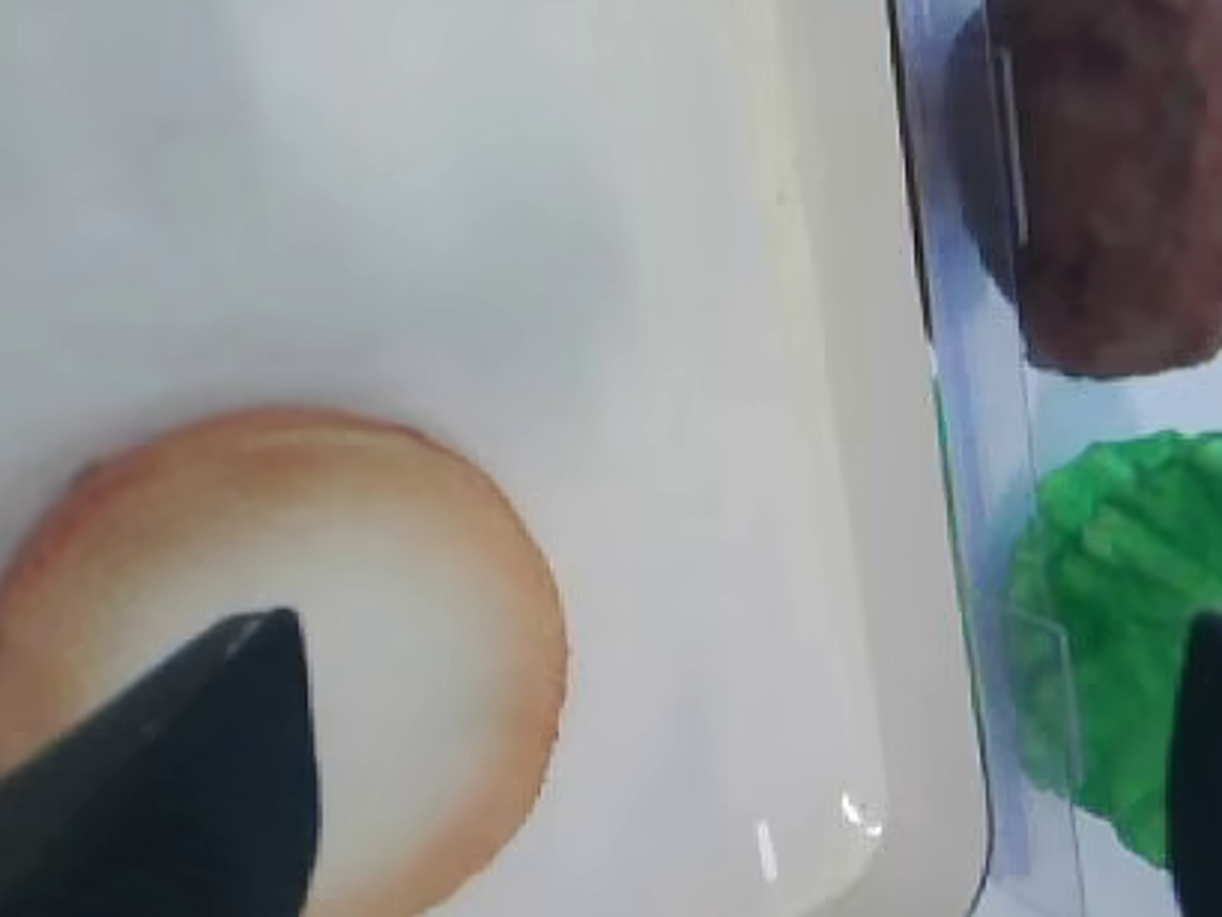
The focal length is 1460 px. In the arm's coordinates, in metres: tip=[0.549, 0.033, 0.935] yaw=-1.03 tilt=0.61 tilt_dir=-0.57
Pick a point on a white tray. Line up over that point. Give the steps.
White tray: at (380, 46)
Going straight down, the gripper lands at: (278, 426)
Error right in the image ≈ 0.022 m
Error up in the image ≈ 0.062 m
Image right, in the arm's axes = (cos(yaw), sin(yaw)) = (cos(-1.03), sin(-1.03)) = (0.515, -0.857)
Image up, in the arm's axes = (-sin(yaw), cos(yaw)) = (0.857, 0.515)
Move = error right × image right + error up × image up = 0.022 × (0.515, -0.857) + 0.062 × (0.857, 0.515) = (0.064, 0.013) m
Goal = tip + move = (0.549, 0.033) + (0.064, 0.013) = (0.613, 0.046) m
Distance to move = √(0.064² + 0.013²) = 0.065 m
Lined up to begin with (within 0.02 m)? 0.065 ≥ 0.02, so no
